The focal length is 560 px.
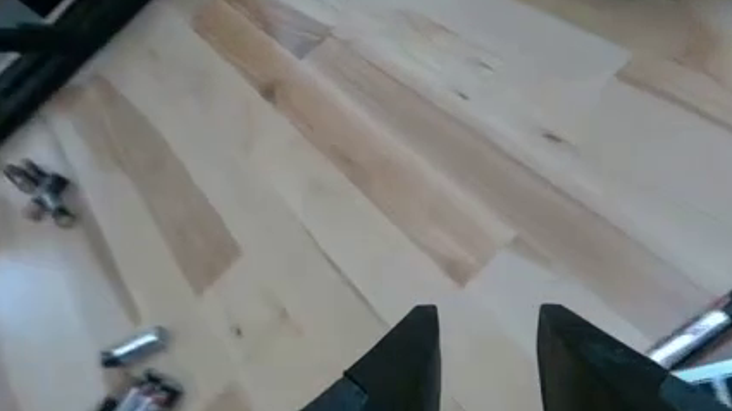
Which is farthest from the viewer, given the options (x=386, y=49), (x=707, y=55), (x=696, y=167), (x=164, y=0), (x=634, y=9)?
(x=164, y=0)

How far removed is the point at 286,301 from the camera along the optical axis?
362 mm

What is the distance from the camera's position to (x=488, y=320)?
11.32 inches

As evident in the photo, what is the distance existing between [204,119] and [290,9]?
0.128 m

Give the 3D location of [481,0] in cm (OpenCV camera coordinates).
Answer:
(8.6, -15.0, 41.1)

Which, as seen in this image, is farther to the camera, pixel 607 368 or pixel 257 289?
pixel 257 289

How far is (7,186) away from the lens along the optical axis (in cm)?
62.6

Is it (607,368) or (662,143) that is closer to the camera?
(607,368)

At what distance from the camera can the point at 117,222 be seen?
0.496m

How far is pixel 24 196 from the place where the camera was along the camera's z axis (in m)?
0.595

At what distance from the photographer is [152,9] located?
0.669 meters

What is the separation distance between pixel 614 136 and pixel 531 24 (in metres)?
0.114

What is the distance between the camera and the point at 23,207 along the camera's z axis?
0.587m

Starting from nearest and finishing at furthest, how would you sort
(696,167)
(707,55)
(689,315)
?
1. (689,315)
2. (696,167)
3. (707,55)

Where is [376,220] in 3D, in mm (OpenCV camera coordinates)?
(8, 10, 359)

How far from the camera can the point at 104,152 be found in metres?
0.564

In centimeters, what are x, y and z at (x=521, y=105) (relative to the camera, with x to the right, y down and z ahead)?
(9.8, -6.3, 34.6)

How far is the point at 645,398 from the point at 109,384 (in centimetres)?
41.5

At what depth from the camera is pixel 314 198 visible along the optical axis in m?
0.395

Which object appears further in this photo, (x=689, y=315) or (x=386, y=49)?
(x=386, y=49)

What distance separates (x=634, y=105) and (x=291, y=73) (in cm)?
28.1

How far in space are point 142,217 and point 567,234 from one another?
0.350 m
